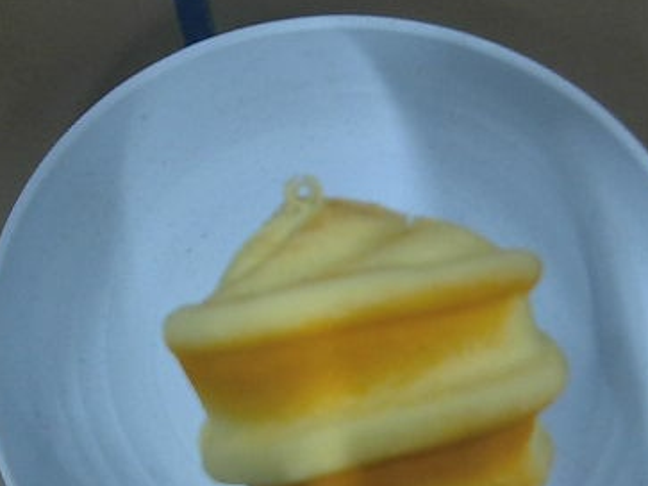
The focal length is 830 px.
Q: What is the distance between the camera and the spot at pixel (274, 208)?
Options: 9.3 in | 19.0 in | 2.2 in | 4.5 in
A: 9.3 in
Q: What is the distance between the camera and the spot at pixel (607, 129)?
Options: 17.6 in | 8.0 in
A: 8.0 in
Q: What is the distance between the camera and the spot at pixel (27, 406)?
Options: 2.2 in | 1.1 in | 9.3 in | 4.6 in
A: 9.3 in
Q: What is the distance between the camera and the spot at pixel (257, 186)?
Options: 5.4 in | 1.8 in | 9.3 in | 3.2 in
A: 9.3 in
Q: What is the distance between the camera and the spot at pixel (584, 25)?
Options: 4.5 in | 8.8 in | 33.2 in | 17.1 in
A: 8.8 in
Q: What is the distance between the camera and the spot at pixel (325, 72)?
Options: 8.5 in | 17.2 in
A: 8.5 in
